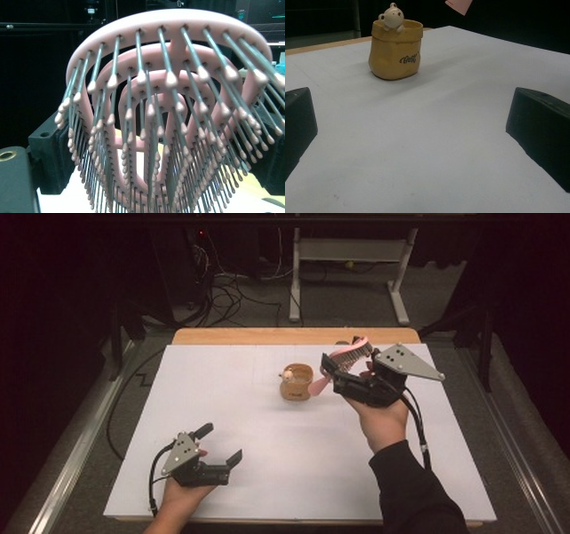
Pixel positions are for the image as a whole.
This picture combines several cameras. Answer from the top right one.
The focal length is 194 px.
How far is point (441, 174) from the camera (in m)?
0.16
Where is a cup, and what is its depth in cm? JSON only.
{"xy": [395, 50], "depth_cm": 27.4}
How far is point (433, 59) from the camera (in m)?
0.39
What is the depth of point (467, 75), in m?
0.34
